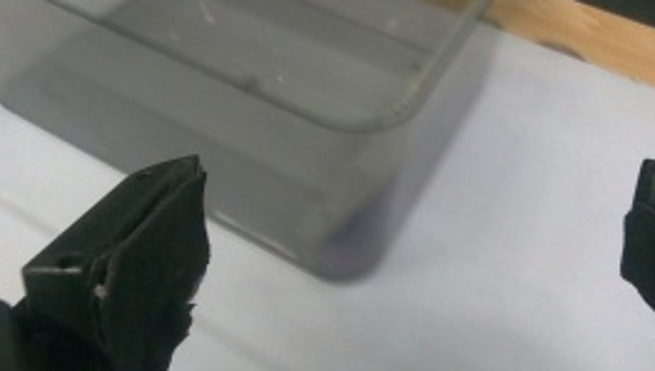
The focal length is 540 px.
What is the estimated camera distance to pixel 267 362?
0.21 metres

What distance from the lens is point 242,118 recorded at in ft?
0.58

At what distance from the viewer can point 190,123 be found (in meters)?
0.20

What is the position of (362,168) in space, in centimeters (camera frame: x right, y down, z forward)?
(1.1, -0.6, 17.1)

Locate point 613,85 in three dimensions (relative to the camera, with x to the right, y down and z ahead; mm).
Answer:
(171, -60, 310)

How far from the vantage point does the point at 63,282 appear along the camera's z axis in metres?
0.06

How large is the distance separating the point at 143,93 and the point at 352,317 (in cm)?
11.8

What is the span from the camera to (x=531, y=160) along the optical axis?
27.4cm

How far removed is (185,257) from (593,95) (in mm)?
289

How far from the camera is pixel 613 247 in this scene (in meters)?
0.24

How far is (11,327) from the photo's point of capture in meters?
0.06

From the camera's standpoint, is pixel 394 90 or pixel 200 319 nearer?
pixel 200 319

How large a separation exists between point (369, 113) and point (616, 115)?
0.14m

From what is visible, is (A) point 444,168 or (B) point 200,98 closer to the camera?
(B) point 200,98

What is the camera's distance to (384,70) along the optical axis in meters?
0.31

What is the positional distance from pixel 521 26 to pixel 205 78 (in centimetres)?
28.0

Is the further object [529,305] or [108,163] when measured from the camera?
[108,163]

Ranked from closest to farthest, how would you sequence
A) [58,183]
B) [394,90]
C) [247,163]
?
[247,163]
[58,183]
[394,90]

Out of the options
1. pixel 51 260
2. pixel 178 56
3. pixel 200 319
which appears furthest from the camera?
pixel 200 319

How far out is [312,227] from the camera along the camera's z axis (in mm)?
204

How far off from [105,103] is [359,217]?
4.41 inches

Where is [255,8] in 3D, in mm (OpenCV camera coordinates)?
(-46, -113, 344)

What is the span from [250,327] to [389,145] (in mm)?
100
